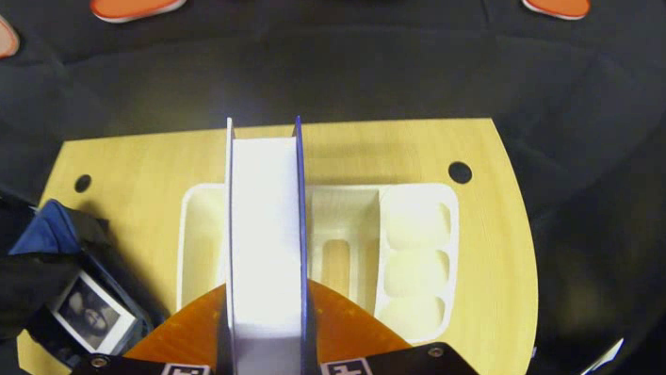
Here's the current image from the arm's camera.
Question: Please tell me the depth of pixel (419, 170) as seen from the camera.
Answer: I'd estimate 58.2cm.

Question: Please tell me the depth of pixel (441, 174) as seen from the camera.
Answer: I'd estimate 57.6cm.

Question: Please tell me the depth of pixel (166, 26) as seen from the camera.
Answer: I'd estimate 27.6cm.

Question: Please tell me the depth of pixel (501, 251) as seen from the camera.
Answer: I'd estimate 50.8cm.

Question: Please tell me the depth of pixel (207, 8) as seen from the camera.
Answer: I'd estimate 25.9cm.

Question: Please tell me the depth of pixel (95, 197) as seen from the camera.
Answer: I'd estimate 52.2cm.

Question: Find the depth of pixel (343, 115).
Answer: Roughly 57.4cm.

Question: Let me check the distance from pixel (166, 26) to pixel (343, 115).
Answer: They're about 37.3cm apart.

